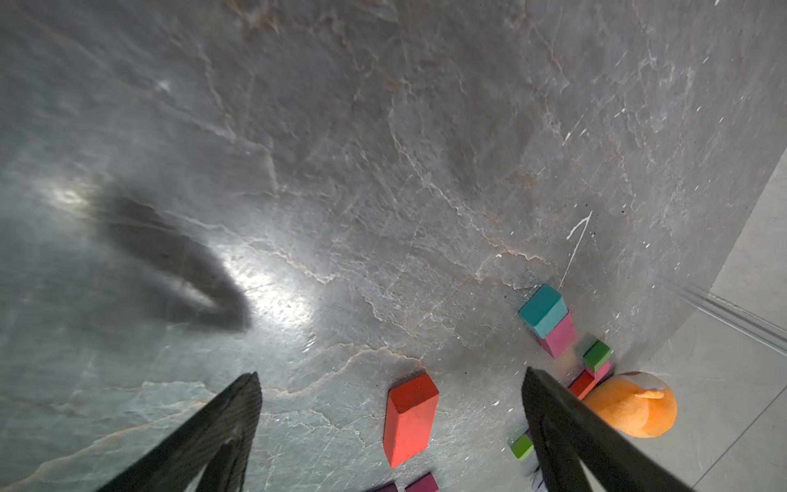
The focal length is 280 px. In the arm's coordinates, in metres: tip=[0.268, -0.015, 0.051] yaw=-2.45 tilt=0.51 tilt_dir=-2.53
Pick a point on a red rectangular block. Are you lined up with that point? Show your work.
Red rectangular block: pixel (411, 411)
Going straight down, the gripper lands at: (350, 315)
Error right in the image ≈ 0.027 m
Error up in the image ≈ -0.073 m
Image right, in the arm's axes = (cos(yaw), sin(yaw)) = (cos(-2.45), sin(-2.45)) = (-0.770, -0.638)
Image up, in the arm's axes = (-sin(yaw), cos(yaw)) = (0.638, -0.770)
Move = error right × image right + error up × image up = 0.027 × (-0.770, -0.638) + (-0.073) × (0.638, -0.770) = (-0.067, 0.039) m
Goal = tip + move = (0.268, -0.015) + (-0.067, 0.039) = (0.201, 0.024) m
Length of the move = √((-0.067)² + 0.039²) = 0.078 m
Lined up (within 0.02 m)? 0.078 ≥ 0.02, so no
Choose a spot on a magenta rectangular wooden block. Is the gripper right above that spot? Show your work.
Magenta rectangular wooden block: pixel (599, 374)
Going straight down, the gripper lands at: (350, 315)
Error right in the image ≈ 0.344 m
Error up in the image ≈ -0.255 m
Image right, in the arm's axes = (cos(yaw), sin(yaw)) = (cos(-2.45), sin(-2.45)) = (-0.770, -0.638)
Image up, in the arm's axes = (-sin(yaw), cos(yaw)) = (0.638, -0.770)
Move = error right × image right + error up × image up = 0.344 × (-0.770, -0.638) + (-0.255) × (0.638, -0.770) = (-0.428, -0.023) m
Goal = tip + move = (0.268, -0.015) + (-0.428, -0.023) = (-0.160, -0.038) m
Length of the move = √((-0.428)² + (-0.023)²) = 0.429 m
Lined up (within 0.02 m)? 0.429 ≥ 0.02, so no
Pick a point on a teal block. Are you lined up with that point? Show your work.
Teal block: pixel (545, 310)
Going straight down, the gripper lands at: (350, 315)
Error right in the image ≈ 0.138 m
Error up in the image ≈ -0.048 m
Image right, in the arm's axes = (cos(yaw), sin(yaw)) = (cos(-2.45), sin(-2.45)) = (-0.770, -0.638)
Image up, in the arm's axes = (-sin(yaw), cos(yaw)) = (0.638, -0.770)
Move = error right × image right + error up × image up = 0.138 × (-0.770, -0.638) + (-0.048) × (0.638, -0.770) = (-0.137, -0.051) m
Goal = tip + move = (0.268, -0.015) + (-0.137, -0.051) = (0.131, -0.066) m
Length of the move = √((-0.137)² + (-0.051)²) = 0.146 m
Lined up (within 0.02 m)? 0.146 ≥ 0.02, so no
